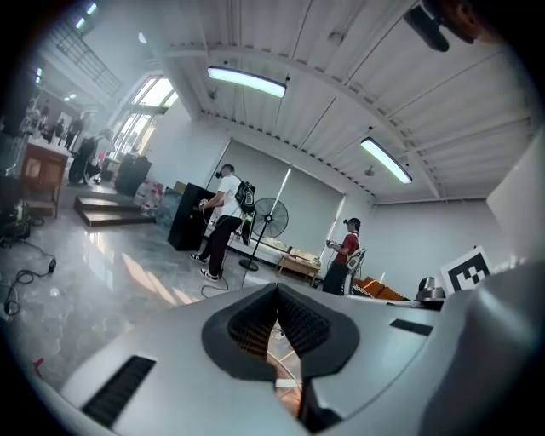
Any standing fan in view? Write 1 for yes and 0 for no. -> 1
